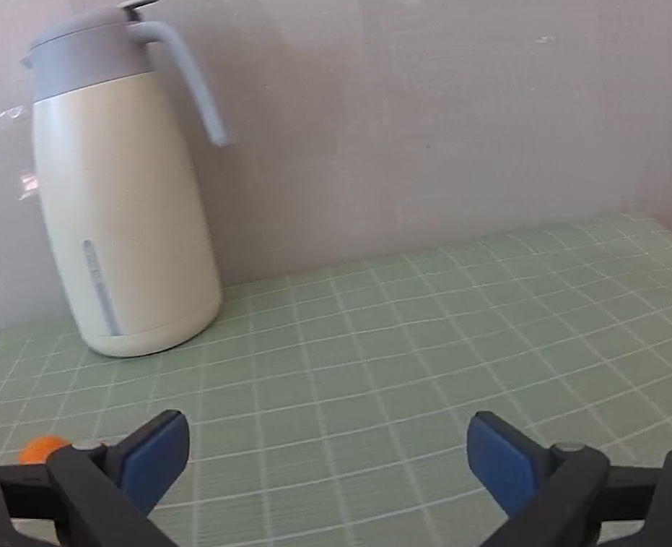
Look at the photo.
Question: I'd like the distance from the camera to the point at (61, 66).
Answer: 32.8 cm

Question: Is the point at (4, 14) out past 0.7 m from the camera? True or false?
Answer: False

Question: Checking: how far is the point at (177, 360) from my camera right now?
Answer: 38.9 cm

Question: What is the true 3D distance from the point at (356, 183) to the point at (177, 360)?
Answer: 23.8 cm

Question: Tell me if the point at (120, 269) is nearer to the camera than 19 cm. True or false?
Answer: False

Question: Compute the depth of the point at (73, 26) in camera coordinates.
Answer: 31.8 cm

